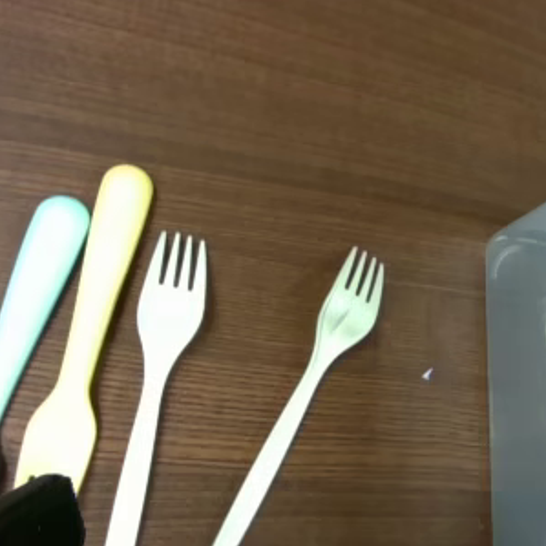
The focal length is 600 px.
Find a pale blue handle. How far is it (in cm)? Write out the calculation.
Pixel: (55, 238)
Edges: (2, 308), (44, 325)
Size in the image = √((44 − 2)² + (325 − 308)²) = 45 px
Real size ≈ 1.7 cm
Depth = focal length × real size / size in the image = 600 × 1.7 / 45 = 22.7 cm
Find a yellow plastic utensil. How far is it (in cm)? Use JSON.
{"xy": [63, 428], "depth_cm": 23.3}
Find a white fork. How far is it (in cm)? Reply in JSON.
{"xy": [347, 318], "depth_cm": 28.6}
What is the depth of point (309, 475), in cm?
27.5
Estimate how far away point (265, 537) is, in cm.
26.1
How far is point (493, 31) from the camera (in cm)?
39.3
